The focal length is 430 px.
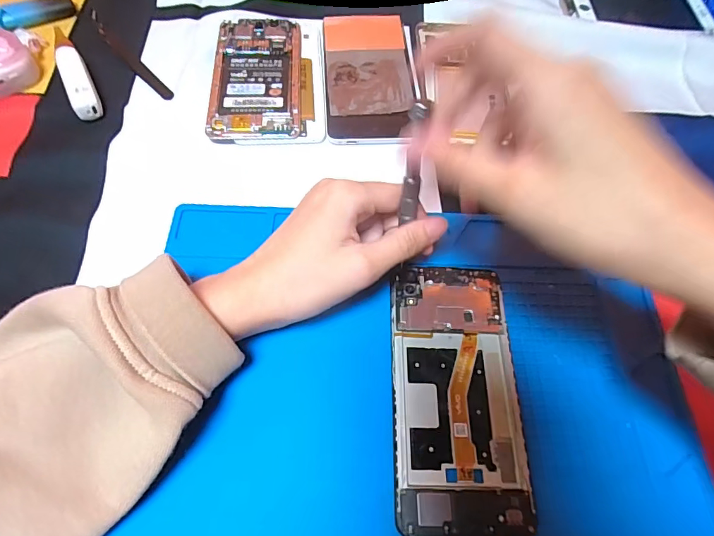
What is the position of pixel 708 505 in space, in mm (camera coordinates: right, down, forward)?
(185, 125, 227)

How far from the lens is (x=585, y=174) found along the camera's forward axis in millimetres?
156

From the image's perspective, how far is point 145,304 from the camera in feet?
0.676

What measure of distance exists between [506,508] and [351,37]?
1.231 feet

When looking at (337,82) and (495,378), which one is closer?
(495,378)

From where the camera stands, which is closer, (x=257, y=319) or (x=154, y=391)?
(x=154, y=391)

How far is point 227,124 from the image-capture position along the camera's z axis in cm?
32.7

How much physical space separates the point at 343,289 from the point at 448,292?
0.079m

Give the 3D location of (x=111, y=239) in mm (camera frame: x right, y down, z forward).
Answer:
(-173, -20, 304)

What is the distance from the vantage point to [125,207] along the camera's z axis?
0.320 m

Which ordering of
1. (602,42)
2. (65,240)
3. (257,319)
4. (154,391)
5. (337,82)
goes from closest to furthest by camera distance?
1. (154,391)
2. (257,319)
3. (65,240)
4. (337,82)
5. (602,42)

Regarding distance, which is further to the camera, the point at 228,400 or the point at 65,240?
the point at 65,240

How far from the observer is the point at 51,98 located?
1.143 feet

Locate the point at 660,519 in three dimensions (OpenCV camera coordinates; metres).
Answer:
(0.157, 0.130, 0.224)

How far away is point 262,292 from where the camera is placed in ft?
0.742

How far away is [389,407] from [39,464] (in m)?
0.165

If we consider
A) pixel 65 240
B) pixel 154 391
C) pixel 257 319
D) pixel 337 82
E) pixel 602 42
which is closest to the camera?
pixel 154 391

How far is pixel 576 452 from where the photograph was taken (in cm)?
24.0

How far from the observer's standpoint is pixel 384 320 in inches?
10.55

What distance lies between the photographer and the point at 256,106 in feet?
1.114

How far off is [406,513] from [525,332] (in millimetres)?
128

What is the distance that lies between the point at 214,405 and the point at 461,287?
16.3cm

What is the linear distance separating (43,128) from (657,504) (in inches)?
18.60
